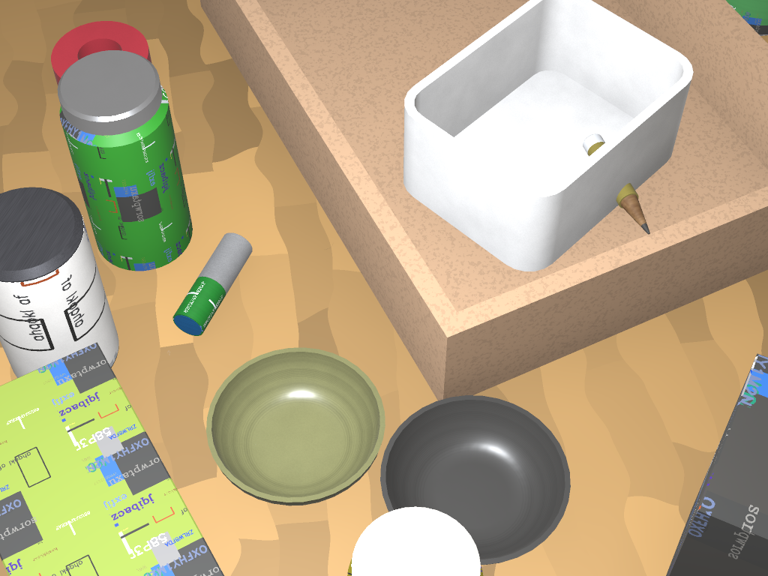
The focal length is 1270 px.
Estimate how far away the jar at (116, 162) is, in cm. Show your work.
Physical size ≈ 6.1 cm
Opposite edges: (76, 174), (176, 146)
Size in the image = √((176 − 76)² + (174 − 146)²) = 104 px
Distance from the camera = focal length × physical size ÷ size in the image = 1270 × 6.1 ÷ 104 = 74.5 cm
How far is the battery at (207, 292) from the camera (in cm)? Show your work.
Physical size ≈ 7.3 cm
Opposite edges: (183, 331), (242, 237)
Size in the image = √((242 − 183)² + (331 − 237)²) = 111 px
Distance from the camera = focal length × physical size ÷ size in the image = 1270 × 7.3 ÷ 111 = 83.5 cm
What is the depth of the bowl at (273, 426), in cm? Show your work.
Physical size ≈ 10.1 cm
Opposite edges: (206, 426), (385, 426)
Size in the image = 385 − 206 = 179 px
Distance from the camera = focal length × physical size ÷ size in the image = 1270 × 10.1 ÷ 179 = 71.7 cm
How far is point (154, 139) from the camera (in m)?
0.734
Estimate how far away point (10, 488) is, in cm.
65.1
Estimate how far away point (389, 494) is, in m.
0.700
